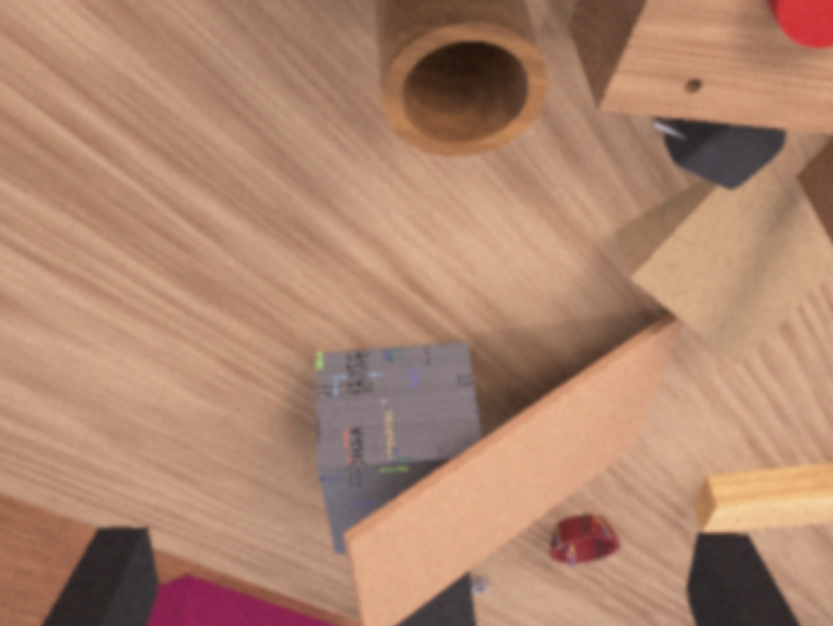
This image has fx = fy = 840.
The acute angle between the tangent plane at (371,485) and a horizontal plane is 0°.
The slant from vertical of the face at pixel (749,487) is 0°.
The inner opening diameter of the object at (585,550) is 4 centimeters.
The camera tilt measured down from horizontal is 37°.
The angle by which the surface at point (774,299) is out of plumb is 67°.
